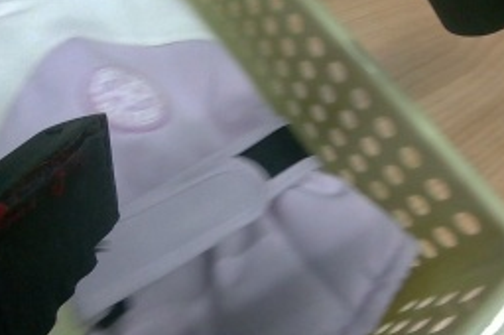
The round logo seen at <123, 95> less wide than 1.1cm? Answer yes or no.
No
What's the camera's distance to the round logo seen at <123, 95>? Tell me briefly.
That's 15.1cm.
